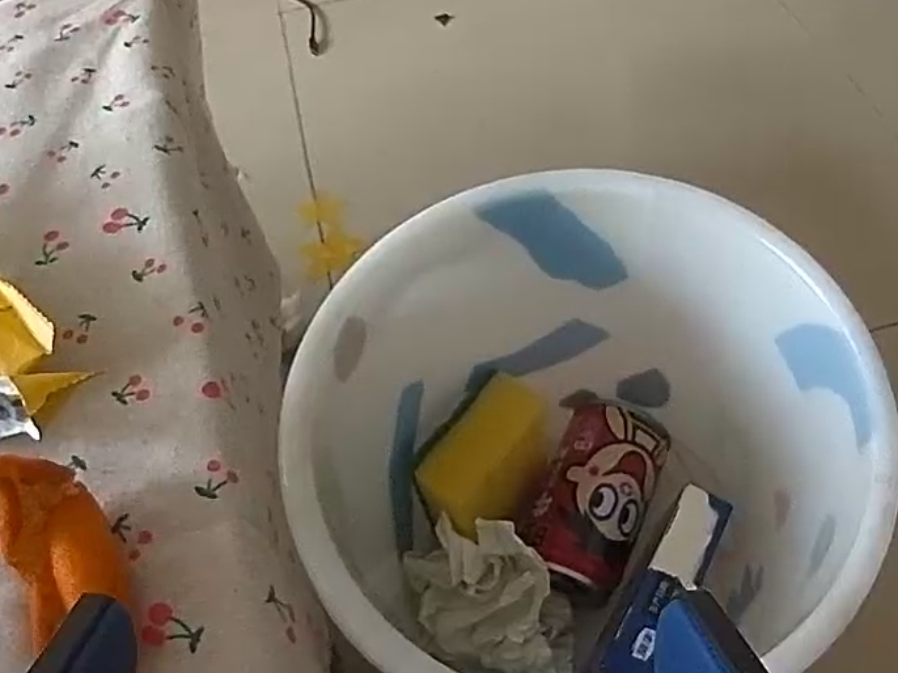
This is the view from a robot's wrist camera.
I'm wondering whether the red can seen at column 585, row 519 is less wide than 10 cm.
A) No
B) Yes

B) Yes

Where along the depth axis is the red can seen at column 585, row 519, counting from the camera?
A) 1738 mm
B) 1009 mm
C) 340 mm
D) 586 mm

C) 340 mm

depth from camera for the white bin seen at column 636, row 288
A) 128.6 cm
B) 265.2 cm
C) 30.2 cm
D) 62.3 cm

C) 30.2 cm

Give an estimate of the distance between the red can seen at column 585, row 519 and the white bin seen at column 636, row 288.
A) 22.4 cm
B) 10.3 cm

B) 10.3 cm

